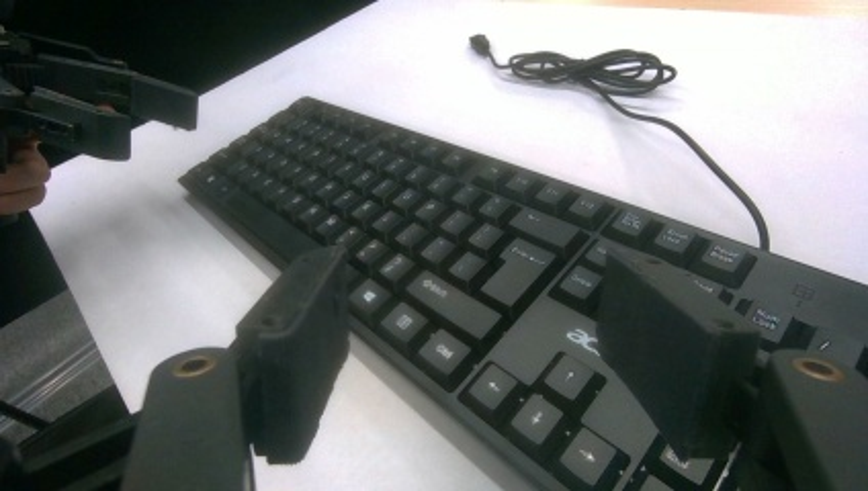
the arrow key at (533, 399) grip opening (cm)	1.1
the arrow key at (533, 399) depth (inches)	6.1
